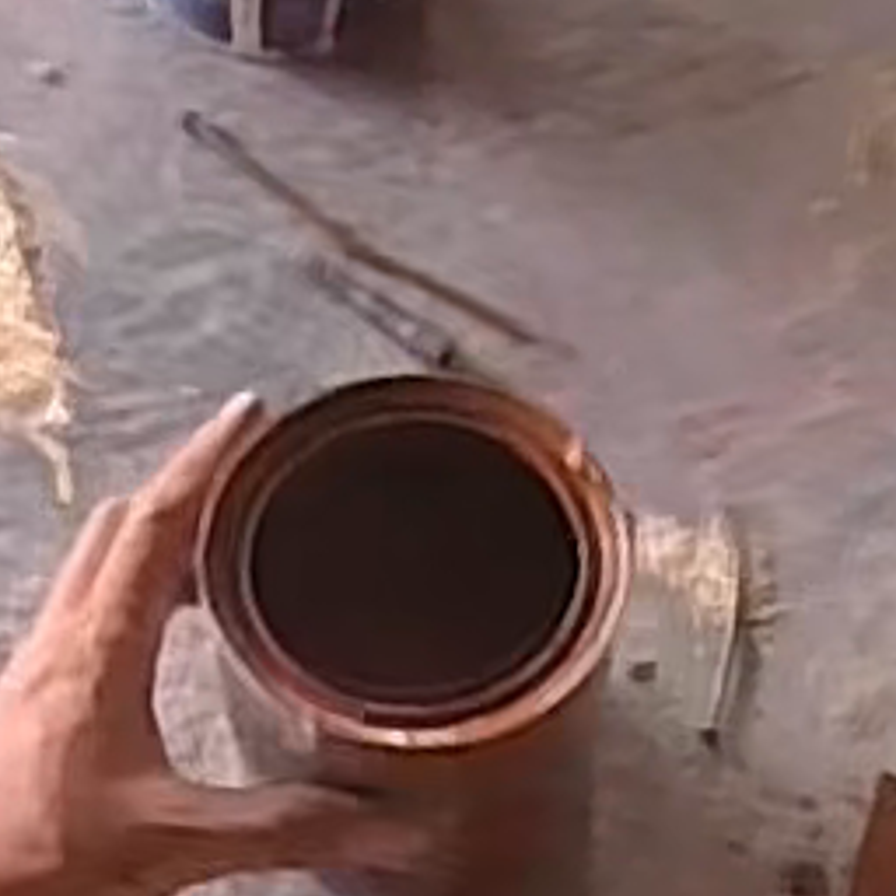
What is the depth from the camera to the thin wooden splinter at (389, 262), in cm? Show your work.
Edge pixels: (183, 112), (558, 356)
Real span across the view ~ 15.5 cm
Span in pixels = sqrt((558 - 183)**2 + (356 - 112)**2) = 447 px
Focal length ~ 2210 px
Depth = focal length * real span / span in pixels = 2210 * 15.5 / 447 = 76.6 cm
